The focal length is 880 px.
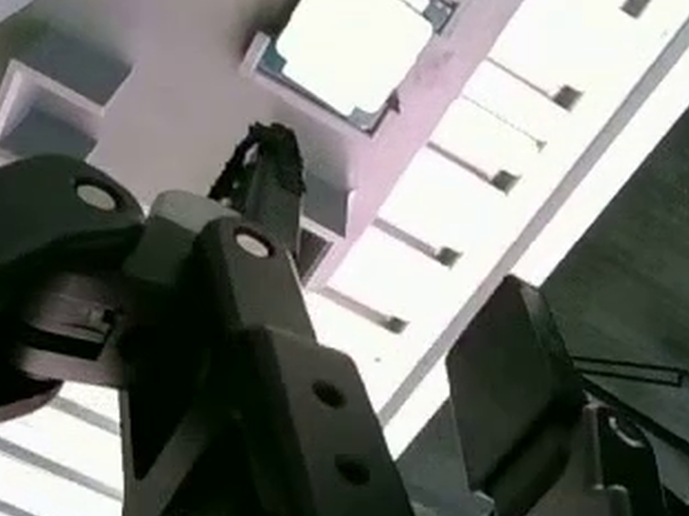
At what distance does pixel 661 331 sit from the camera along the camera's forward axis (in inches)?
54.26

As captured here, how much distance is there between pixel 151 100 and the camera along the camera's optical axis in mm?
331

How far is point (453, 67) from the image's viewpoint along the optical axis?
322 mm

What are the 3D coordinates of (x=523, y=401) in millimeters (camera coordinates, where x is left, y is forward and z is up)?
(-28, 136, -22)

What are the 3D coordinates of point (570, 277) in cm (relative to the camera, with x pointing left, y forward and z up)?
(-34.1, 133.1, -3.1)

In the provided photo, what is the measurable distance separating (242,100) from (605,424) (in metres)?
0.24

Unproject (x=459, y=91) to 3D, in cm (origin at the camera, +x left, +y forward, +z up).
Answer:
(-4.2, 32.7, 6.1)

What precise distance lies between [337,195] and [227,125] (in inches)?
1.95

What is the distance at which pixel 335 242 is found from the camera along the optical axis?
312 mm

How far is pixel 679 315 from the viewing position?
1.36 meters

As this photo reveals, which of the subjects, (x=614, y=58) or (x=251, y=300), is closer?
(x=251, y=300)

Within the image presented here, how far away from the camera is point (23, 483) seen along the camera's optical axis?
433 mm

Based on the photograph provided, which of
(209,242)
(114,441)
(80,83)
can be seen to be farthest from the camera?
(114,441)

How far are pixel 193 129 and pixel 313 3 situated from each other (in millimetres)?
71

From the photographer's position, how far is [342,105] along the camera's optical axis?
0.32m

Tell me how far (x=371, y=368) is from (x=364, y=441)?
0.31 metres

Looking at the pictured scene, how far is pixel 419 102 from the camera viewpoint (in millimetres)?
328

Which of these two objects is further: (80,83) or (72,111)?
(72,111)

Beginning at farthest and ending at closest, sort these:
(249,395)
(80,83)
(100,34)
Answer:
(100,34), (80,83), (249,395)

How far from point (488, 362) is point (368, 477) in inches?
2.84

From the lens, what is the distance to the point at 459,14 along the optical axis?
0.30m

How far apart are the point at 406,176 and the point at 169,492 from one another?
0.26 meters

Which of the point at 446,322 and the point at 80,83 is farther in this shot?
the point at 446,322
